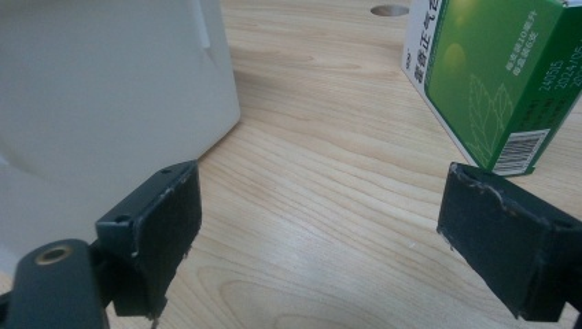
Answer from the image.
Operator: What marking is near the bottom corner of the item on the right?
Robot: a black and white barcode
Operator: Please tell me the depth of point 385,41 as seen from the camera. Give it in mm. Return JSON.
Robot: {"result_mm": 315}
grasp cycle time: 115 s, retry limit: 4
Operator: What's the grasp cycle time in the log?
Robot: 115 s
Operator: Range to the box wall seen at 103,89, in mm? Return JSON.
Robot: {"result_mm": 127}
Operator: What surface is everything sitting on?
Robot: A light tabletop with a wood-grain finish.
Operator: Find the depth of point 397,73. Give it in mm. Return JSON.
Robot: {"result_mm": 265}
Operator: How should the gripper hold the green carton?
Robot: gently by its sides, without crushing it
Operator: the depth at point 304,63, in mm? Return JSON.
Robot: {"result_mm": 293}
